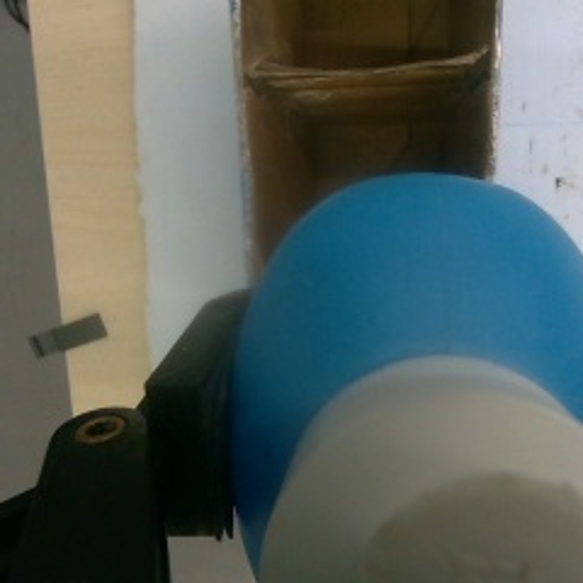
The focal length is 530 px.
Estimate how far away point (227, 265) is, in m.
0.400
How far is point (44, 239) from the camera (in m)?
1.081
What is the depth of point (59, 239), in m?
0.421
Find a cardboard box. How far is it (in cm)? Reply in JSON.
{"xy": [375, 98], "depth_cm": 28.1}
